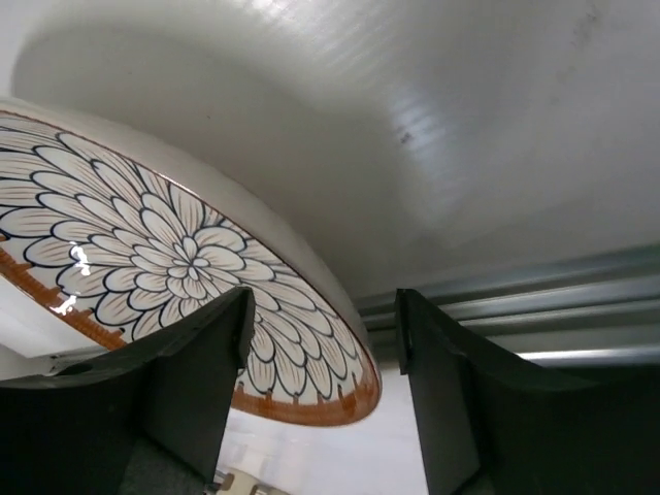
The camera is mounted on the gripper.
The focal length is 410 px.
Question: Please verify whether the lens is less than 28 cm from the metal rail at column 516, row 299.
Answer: yes

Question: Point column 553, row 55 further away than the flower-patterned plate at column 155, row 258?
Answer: no

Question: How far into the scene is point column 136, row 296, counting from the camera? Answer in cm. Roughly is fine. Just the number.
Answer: 24

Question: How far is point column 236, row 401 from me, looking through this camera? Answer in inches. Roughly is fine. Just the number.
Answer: 10

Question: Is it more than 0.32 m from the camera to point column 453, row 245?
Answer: no

